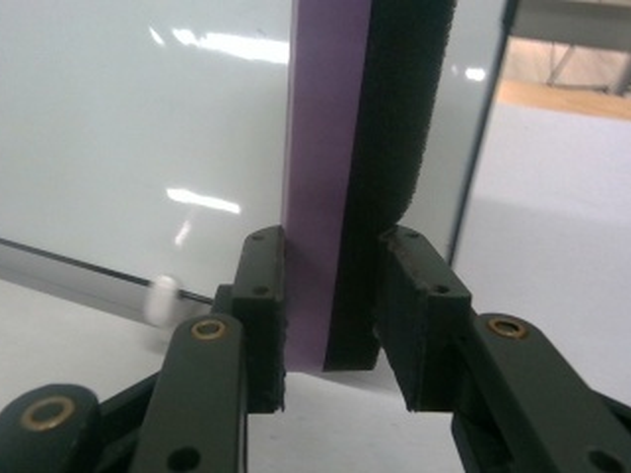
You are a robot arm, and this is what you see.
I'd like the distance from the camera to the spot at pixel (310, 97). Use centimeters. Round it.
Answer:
Approximately 9 centimeters.
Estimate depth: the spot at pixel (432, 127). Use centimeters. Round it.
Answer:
Roughly 18 centimeters from the viewpoint.
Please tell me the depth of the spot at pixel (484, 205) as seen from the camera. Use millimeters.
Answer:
Its depth is about 294 millimeters.
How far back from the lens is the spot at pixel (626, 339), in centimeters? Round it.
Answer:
Close to 23 centimeters.
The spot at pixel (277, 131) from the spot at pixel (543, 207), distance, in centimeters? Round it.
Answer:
It's about 20 centimeters.
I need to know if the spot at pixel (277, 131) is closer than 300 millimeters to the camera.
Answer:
yep
